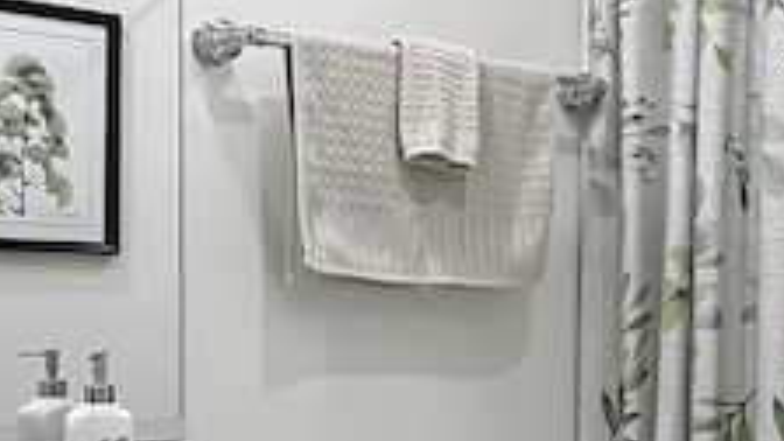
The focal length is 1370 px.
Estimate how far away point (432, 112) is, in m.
1.878
